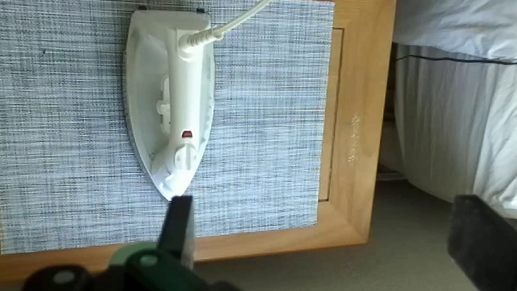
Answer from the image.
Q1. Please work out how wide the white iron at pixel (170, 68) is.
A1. 4.3 in

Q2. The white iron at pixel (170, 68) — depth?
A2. 20.0 in

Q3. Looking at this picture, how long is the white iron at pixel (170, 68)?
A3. 9.5 in

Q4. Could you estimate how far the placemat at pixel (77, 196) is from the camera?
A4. 24.5 in

